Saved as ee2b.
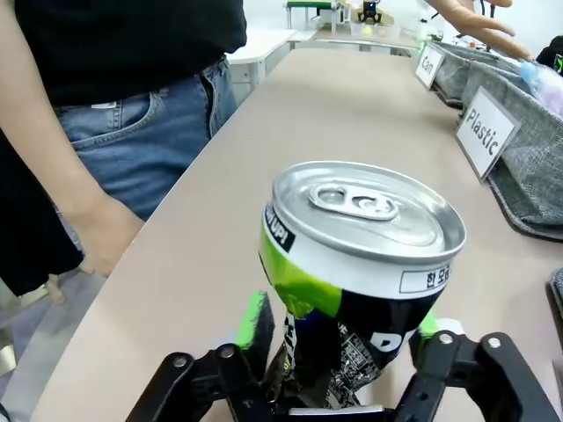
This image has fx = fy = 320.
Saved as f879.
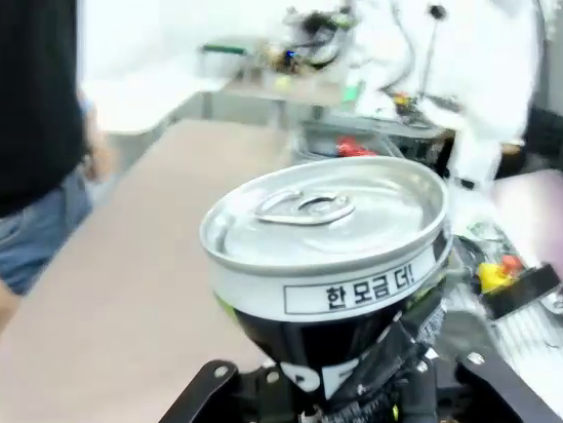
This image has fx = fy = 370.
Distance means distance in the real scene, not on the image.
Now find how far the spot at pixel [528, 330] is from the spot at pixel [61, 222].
943 millimeters
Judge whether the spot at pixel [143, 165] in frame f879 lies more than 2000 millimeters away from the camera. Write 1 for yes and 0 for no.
0
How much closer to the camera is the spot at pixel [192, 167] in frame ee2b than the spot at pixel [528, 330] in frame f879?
305 millimeters
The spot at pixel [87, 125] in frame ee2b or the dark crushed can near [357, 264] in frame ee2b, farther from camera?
The spot at pixel [87, 125] in frame ee2b
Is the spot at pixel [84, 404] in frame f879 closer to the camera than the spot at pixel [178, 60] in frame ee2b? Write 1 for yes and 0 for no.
1
